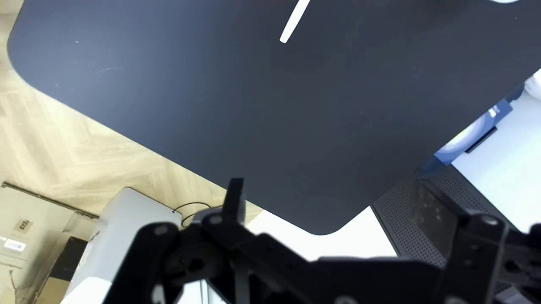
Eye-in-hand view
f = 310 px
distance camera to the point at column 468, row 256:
8.9 centimeters.
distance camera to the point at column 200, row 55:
47.1 centimeters.
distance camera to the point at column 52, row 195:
152.4 centimeters.
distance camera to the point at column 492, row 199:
91.8 centimeters.
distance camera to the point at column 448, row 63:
52.9 centimeters.
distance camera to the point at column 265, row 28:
46.0 centimeters.
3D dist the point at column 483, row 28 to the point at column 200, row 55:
45.4 centimeters.
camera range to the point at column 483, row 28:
50.1 centimeters.
